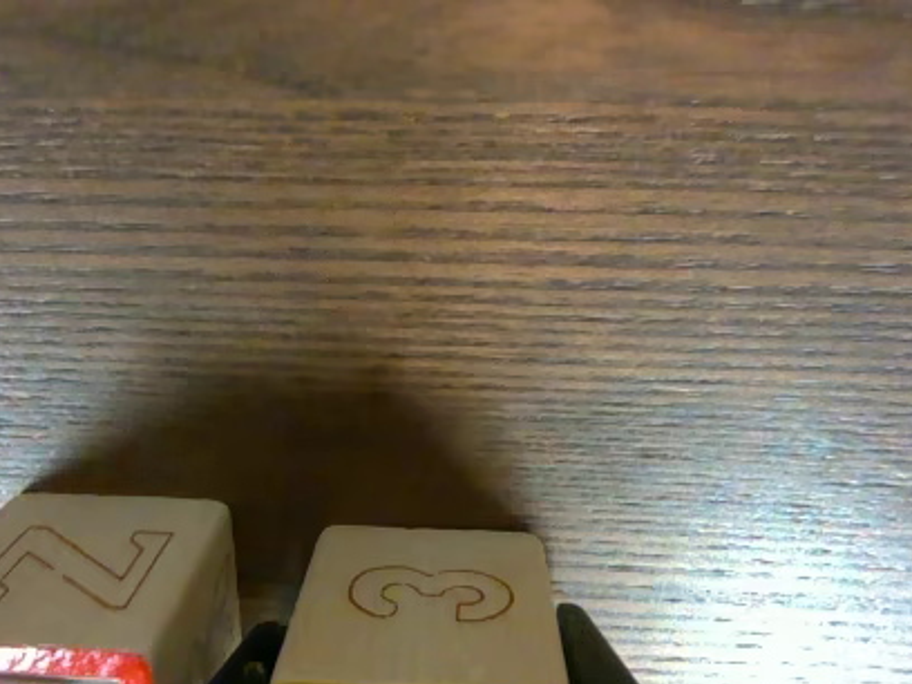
(1) My fingers vs the block at column 419, row 673: how far apart, left to right? [inches]
Solution: Right: 0.1 in
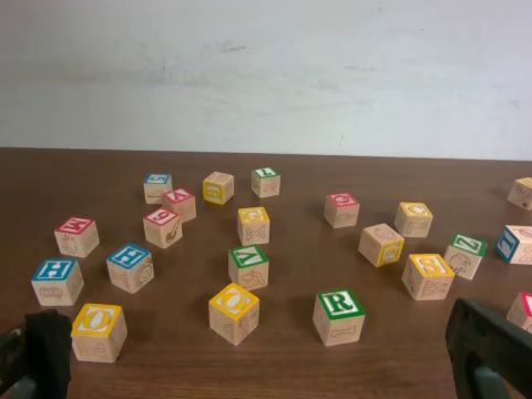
(2) My fingers vs the wooden letter block at column 100, row 325: how far apart, left to right? [inches]
Solution: Left: 4.3 in
